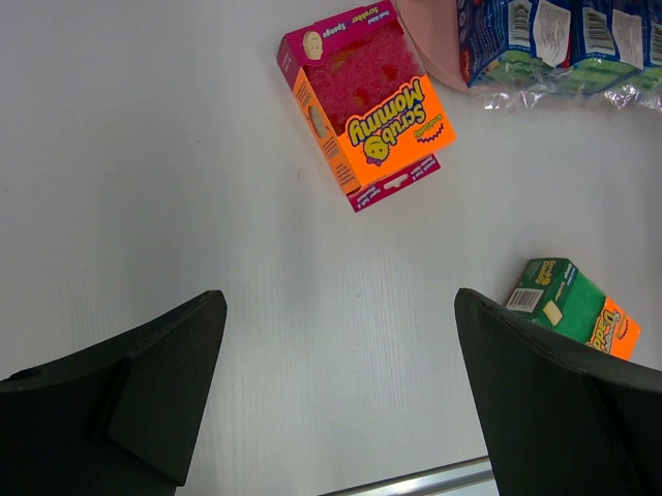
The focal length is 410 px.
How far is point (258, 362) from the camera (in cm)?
32.9
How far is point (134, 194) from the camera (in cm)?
30.9
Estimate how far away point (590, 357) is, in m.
0.083
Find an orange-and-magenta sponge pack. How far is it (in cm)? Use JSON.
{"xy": [359, 83], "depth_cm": 32.9}
